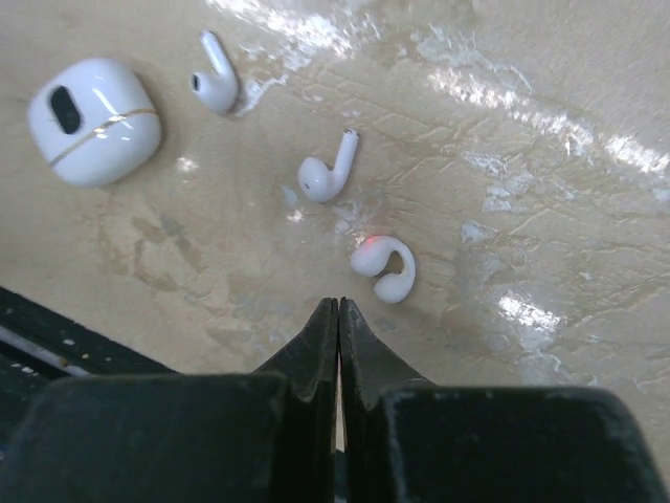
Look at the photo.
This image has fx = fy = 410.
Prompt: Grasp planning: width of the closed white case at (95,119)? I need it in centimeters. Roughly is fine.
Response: That'd be about 5 cm.

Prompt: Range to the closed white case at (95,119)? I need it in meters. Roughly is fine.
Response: It's 0.16 m away.

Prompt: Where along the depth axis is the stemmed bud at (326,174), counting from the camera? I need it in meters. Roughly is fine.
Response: Close to 0.16 m.

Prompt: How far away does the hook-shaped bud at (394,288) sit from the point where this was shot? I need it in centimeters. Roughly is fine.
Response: The depth is 17 cm.

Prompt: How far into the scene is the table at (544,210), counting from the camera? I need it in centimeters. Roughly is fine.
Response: 16 cm or so.

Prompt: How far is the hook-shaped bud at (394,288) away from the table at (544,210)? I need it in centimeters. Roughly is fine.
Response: ~7 cm

